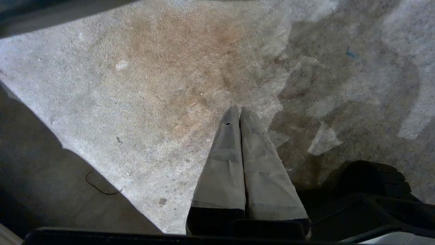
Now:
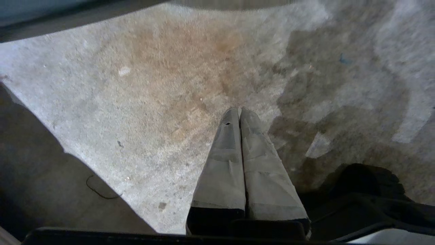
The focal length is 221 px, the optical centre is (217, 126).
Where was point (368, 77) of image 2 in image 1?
[376, 70]
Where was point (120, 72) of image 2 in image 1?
[117, 66]
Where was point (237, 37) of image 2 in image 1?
[238, 29]
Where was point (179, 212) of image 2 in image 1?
[180, 208]
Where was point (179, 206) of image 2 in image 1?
[180, 202]
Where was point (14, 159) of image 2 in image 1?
[12, 155]
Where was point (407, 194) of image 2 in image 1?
[412, 192]
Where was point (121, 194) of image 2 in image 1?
[121, 189]
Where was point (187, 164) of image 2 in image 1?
[188, 161]
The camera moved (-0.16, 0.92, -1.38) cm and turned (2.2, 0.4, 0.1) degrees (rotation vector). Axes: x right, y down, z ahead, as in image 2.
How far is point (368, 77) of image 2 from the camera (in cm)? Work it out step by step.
Match in image 1: (376, 70)
Lens distortion: small
Without the rotation = (376, 70) rotated by (-2.2, -0.4, -0.1) degrees = (372, 79)
Shift in x = 372 − 368 = 4 px, too small to triangulate
Estimated depth ≈ 46.8 cm
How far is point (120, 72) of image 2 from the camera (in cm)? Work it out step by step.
Match in image 1: (117, 66)
Lens distortion: small
Without the rotation = (117, 66) rotated by (-2.2, -0.4, -0.1) degrees = (116, 75)
Shift in x = 116 − 120 = -4 px, too small to triangulate
Estimated depth ≈ 47.4 cm
